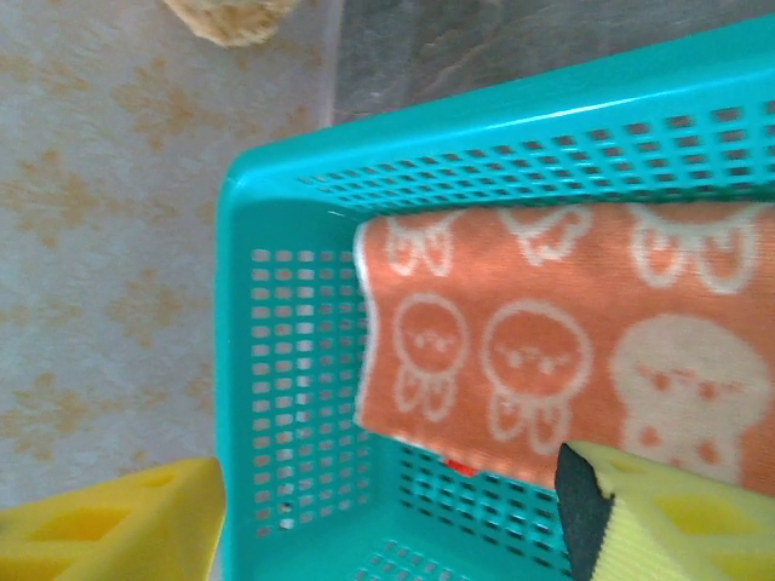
Within 30 mm, is the end effector aimed at the orange towel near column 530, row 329? Return JSON. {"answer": false}
Does the TCP fall short of the orange towel after 76 mm along its heading? Return JSON. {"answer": true}
In which direction and by how much should the end effector translate sideways to align with the teal basket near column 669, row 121? Measure in millimetres. Roughly is fine. Return JSON. Positive means left. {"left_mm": -77}
In the camera on the hand, the teal basket is how much up or down from the gripper center line? Measure in millimetres. Roughly is fine. Return JSON. Count down as positive. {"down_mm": -57}
How far should I advance the hand so its fingertips are level with the teal basket? Measure in millimetres. Roughly is fine. Return JSON. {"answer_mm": 70}
